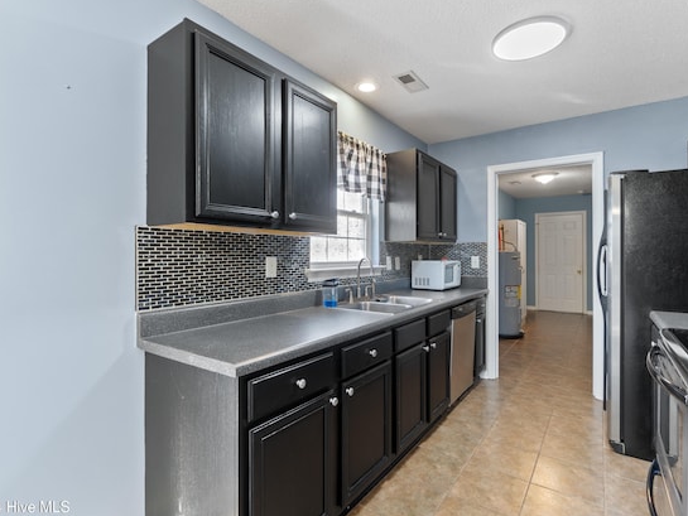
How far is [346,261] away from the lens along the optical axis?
292 cm

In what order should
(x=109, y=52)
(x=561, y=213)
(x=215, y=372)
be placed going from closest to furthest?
(x=215, y=372)
(x=109, y=52)
(x=561, y=213)

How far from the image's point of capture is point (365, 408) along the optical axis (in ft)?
5.75

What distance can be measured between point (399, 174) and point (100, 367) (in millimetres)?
2502

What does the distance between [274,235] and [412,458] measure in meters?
1.59

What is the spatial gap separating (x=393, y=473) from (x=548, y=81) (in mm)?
2778

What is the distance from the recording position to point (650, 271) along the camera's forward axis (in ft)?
6.82

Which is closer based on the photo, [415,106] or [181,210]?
[181,210]

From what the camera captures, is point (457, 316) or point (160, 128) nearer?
point (160, 128)

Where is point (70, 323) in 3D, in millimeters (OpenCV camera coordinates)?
(-1011, 244, 1379)

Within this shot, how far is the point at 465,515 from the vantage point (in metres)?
1.67

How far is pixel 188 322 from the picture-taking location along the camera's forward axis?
168 cm

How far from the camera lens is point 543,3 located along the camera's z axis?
5.62 ft

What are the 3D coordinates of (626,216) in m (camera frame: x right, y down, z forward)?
(1.74, -0.26, 2.14)

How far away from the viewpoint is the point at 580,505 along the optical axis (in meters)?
1.72

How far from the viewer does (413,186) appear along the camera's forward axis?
10.1ft

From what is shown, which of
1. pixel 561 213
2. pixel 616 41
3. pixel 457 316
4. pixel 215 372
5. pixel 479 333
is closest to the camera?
pixel 215 372

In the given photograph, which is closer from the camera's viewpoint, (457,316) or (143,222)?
(143,222)

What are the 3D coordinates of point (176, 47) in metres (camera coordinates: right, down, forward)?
(-0.66, -0.83, 1.46)

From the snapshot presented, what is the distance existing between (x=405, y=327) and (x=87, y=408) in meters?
1.51

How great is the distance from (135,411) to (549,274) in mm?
7911

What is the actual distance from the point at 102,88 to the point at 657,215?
2.91 m

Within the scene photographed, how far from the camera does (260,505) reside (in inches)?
48.4
